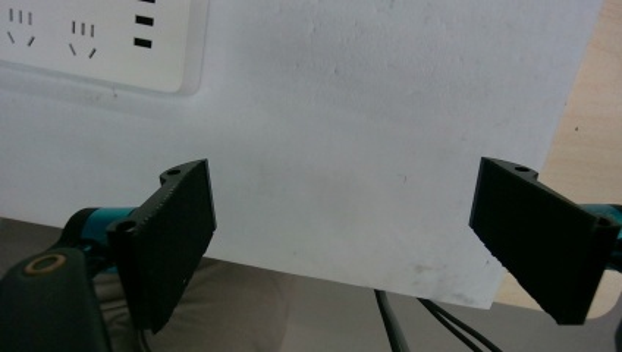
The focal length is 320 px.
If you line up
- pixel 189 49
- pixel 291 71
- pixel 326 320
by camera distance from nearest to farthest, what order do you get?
pixel 189 49 → pixel 291 71 → pixel 326 320

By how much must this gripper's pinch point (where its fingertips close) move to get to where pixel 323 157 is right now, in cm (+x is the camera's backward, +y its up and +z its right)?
(-13.7, 2.0, 0.1)

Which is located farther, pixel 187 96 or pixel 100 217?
pixel 187 96

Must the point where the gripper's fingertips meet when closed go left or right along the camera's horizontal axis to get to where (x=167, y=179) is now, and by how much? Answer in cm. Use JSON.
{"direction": "left", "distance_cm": 4.9}

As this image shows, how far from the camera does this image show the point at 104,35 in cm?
21.0

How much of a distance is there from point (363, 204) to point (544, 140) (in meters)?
0.145

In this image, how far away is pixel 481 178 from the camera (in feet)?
0.341

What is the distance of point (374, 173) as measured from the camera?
25.0 cm

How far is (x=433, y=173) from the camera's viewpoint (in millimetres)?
247

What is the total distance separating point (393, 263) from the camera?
10.38 inches

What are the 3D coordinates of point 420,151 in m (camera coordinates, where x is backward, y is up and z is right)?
(-0.245, 0.018, 0.084)

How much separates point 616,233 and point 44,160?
0.344 metres

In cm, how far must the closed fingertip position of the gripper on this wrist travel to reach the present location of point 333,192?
14.3

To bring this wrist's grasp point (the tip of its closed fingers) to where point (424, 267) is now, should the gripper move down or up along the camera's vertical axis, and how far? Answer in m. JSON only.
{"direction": "down", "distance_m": 0.070}

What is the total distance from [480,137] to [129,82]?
25.5 centimetres

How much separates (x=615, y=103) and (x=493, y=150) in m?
0.102

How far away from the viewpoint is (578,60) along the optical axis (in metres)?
0.226

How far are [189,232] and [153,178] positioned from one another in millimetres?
195

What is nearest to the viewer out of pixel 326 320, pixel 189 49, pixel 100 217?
pixel 100 217

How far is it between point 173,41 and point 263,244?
6.47 inches

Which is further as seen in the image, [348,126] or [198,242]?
[348,126]

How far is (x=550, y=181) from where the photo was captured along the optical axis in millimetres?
259

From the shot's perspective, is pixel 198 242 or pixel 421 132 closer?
pixel 198 242

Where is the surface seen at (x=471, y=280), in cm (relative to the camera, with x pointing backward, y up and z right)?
(-26.3, -8.8, 13.4)

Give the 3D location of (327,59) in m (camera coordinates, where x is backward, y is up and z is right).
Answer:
(-0.235, 0.086, 0.013)

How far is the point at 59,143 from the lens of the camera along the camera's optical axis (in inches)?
10.10

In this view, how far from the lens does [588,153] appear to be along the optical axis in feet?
0.829
